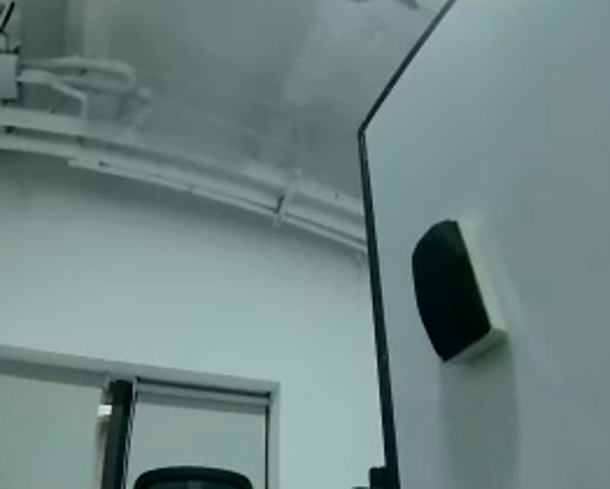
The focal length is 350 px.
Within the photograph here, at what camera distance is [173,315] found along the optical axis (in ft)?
6.121

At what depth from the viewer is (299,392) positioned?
5.976ft

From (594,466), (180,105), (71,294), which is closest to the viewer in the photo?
(594,466)

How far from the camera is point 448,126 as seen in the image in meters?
0.381

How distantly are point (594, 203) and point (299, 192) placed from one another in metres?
2.066

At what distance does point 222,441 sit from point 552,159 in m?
1.900

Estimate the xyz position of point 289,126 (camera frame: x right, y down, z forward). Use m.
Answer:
(-0.117, -0.845, 2.680)

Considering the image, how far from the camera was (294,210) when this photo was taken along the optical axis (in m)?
2.303

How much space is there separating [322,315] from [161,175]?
1.251m

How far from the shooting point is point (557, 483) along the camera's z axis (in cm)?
13.1

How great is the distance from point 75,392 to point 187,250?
99.0 cm

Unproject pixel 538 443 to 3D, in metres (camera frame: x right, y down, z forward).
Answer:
(0.138, 0.109, 0.154)

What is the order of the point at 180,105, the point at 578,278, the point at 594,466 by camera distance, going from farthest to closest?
the point at 180,105
the point at 578,278
the point at 594,466

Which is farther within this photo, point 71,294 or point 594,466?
point 71,294

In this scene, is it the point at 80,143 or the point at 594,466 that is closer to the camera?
the point at 594,466

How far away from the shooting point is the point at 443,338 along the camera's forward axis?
0.236m

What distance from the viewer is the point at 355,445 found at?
171.3 cm

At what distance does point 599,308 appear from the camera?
0.155 meters

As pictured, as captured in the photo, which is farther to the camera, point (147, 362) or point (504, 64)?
point (147, 362)

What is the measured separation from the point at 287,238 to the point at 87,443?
67.08 inches

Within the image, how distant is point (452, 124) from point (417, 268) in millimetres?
186

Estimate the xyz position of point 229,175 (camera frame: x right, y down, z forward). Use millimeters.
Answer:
(-440, -408, 2191)

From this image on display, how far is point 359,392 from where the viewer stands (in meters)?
1.944
